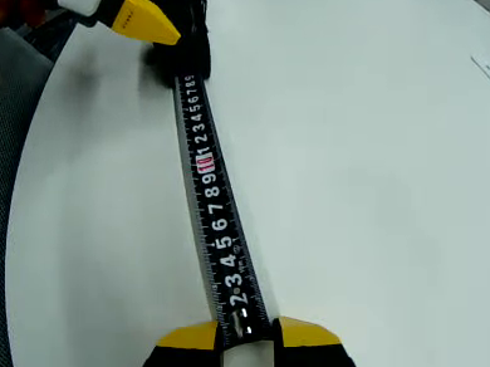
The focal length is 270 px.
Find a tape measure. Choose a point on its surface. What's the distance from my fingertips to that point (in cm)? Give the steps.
Where the fingertips would meet: at (258, 316), depth: about 12.5 cm
Tape measure: at (234, 289), depth: about 12.0 cm
Forward = object depth - fingertip depth = 12.0 - 12.5 = -0.5 cm
Right of the fingertips: about -1.2 cm
Down from the fingertips: about -1.7 cm
Distance = sqrt(forward^2 + right^2 + down^2) = sqrt((-0.5)^2 + (-1.2)^2 + (-1.7)^2) = 2.1 cm
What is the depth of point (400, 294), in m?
0.130
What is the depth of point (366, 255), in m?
0.141
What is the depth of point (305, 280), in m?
0.137
